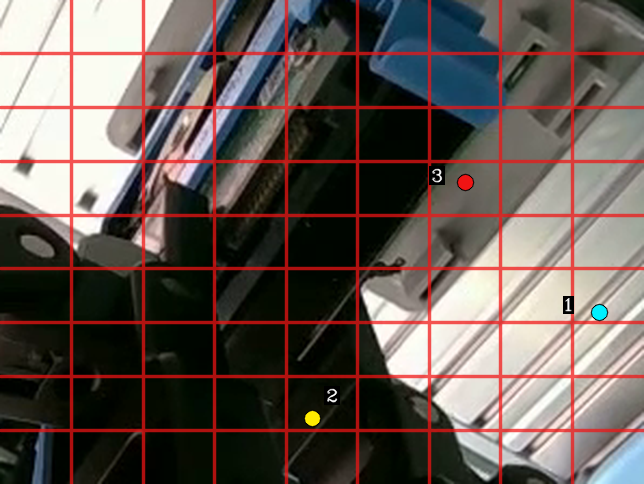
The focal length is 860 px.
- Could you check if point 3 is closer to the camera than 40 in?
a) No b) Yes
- b) Yes
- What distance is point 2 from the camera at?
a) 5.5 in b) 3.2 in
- a) 5.5 in
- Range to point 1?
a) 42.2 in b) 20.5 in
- b) 20.5 in
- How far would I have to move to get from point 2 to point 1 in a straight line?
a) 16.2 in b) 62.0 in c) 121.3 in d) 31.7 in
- a) 16.2 in
